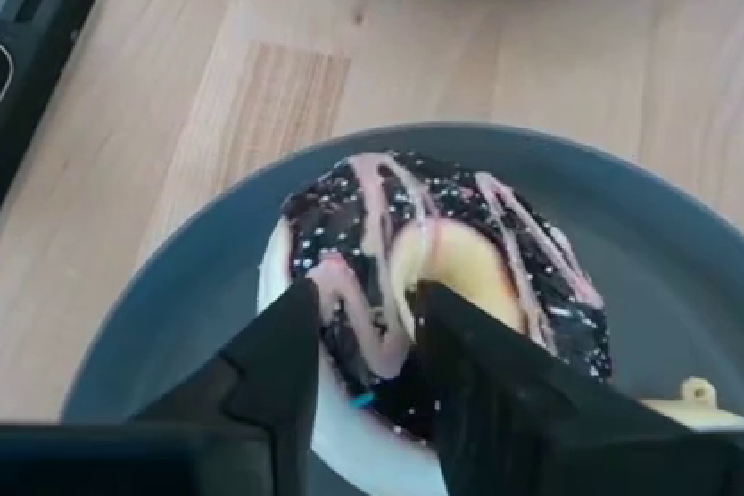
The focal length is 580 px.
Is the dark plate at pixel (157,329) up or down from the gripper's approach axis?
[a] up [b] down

[b] down

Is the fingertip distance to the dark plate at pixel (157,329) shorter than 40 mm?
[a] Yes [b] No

[b] No

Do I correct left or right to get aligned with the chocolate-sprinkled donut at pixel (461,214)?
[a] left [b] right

[b] right

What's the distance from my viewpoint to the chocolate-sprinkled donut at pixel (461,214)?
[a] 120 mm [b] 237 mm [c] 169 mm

[a] 120 mm

